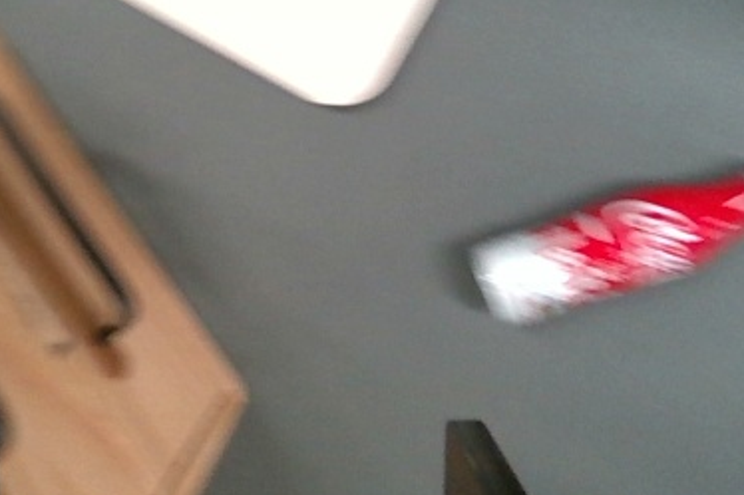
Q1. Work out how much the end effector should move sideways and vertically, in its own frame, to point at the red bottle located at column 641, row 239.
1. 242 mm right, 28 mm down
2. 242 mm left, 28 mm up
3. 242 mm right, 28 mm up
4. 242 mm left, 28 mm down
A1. 1

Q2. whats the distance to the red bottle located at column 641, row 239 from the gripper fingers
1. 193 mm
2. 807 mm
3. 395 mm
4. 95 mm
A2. 3

